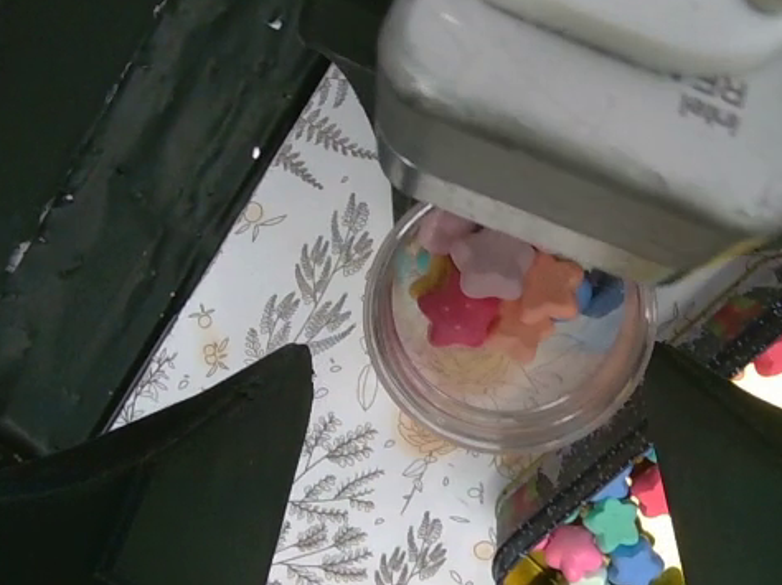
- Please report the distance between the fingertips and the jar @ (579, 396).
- 0.033 m.
